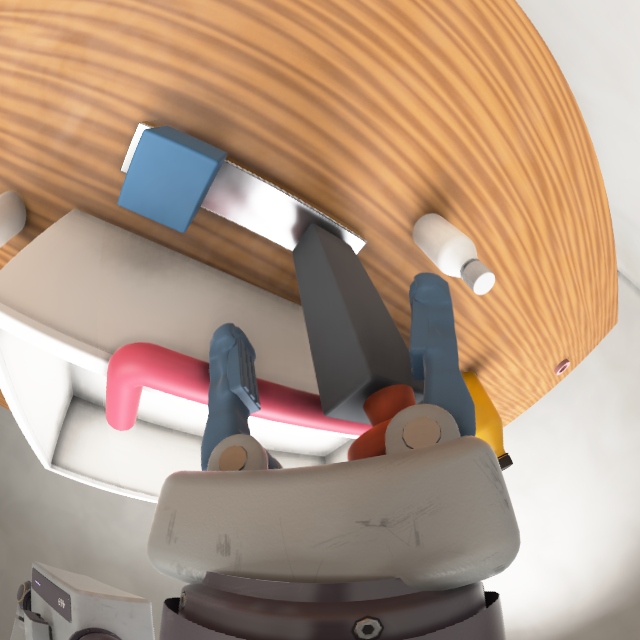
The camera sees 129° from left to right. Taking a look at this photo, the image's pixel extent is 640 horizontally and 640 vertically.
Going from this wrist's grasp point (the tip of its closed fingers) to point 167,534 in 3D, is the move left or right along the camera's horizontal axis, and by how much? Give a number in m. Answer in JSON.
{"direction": "left", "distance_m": 0.034}

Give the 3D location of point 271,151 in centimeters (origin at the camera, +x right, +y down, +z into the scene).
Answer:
(-3.5, -12.2, 17.8)

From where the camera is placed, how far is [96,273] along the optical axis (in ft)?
0.468

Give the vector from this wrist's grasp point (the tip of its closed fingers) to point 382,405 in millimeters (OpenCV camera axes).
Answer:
(21, 33, -22)

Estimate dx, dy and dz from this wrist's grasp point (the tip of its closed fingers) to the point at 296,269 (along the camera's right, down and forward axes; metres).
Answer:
(-0.019, -0.034, 0.071)

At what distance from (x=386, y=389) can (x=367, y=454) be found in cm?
2.9

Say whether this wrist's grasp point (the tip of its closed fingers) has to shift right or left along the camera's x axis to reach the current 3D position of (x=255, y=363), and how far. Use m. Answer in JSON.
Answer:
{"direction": "left", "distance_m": 0.045}

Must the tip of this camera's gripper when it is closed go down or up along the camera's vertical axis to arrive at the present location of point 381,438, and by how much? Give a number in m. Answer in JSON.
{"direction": "down", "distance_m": 0.038}

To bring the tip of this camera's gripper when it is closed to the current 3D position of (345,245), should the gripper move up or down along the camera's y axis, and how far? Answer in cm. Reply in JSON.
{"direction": "up", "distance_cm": 5.6}

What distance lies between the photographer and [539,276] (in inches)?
12.05

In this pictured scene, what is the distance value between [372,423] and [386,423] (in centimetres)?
2.2

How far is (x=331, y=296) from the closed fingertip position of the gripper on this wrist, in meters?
0.020

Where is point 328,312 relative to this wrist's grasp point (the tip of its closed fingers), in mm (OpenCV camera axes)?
(1, -3, 14)

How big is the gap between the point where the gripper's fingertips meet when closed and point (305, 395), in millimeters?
48

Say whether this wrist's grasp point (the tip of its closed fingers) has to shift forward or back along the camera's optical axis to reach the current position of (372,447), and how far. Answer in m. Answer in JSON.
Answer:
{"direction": "back", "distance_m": 0.042}

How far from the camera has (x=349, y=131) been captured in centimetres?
17.6

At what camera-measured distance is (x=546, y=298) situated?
340 mm

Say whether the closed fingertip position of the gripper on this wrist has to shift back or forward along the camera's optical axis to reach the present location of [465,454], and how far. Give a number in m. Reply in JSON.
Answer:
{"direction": "back", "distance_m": 0.084}

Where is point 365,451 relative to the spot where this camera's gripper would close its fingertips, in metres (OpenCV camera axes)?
(0.012, 0.043, -0.040)
